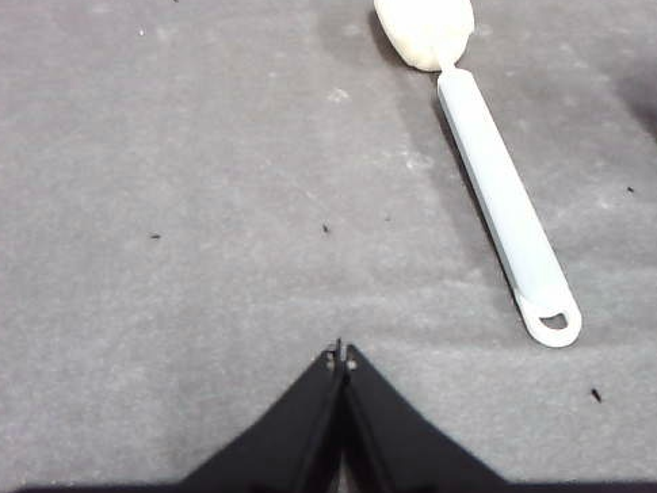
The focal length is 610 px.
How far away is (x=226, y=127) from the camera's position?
32.1cm

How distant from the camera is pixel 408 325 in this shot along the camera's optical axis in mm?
228

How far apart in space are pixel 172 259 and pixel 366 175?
10.0cm

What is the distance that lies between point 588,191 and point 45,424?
0.798ft

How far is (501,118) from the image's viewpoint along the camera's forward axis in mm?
331

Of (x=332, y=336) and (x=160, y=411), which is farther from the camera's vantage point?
(x=332, y=336)

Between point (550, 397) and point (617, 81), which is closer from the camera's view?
point (550, 397)

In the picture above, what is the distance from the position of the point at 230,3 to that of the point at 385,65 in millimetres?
134

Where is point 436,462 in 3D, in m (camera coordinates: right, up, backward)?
(0.015, -0.029, -0.083)

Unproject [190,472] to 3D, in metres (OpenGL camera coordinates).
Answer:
(-0.042, -0.069, -0.189)

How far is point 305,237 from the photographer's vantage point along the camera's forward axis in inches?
10.31

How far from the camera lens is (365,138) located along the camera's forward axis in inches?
12.42

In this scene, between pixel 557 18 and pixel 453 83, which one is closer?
pixel 453 83

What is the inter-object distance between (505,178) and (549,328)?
72mm

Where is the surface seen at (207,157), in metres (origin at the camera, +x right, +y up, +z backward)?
(-0.059, 0.044, -0.302)

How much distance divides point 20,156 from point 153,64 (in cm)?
10.3

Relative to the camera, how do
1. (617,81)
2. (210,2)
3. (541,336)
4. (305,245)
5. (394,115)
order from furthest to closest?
(210,2), (617,81), (394,115), (305,245), (541,336)

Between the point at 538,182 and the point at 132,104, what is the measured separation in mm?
216

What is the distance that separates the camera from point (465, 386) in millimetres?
210

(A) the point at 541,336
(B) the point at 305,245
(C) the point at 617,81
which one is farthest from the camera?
(C) the point at 617,81

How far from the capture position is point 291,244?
0.259 metres

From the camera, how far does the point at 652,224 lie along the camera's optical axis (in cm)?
27.0

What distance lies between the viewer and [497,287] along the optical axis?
0.794 feet
